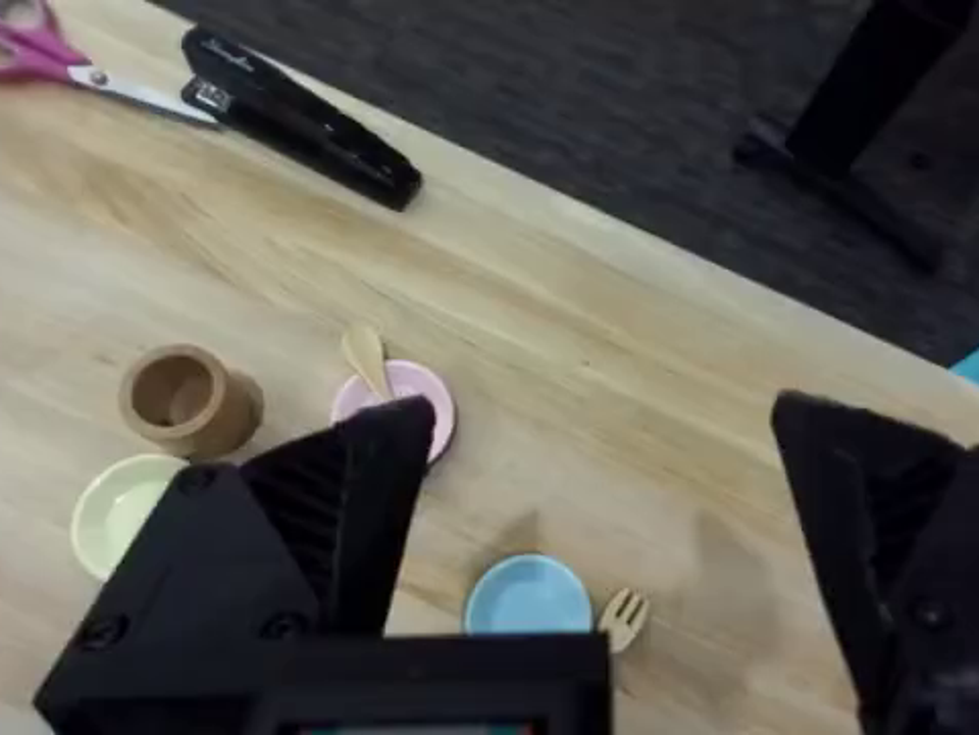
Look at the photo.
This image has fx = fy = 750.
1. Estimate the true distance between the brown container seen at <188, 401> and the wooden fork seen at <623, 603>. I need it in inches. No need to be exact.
12 in
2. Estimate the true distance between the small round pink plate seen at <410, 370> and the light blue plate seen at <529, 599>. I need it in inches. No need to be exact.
7 in
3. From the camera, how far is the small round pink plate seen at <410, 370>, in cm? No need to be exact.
51 cm
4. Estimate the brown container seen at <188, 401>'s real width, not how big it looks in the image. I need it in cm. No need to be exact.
8 cm
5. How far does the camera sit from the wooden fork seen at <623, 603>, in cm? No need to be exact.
49 cm
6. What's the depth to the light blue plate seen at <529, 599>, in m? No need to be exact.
0.48 m
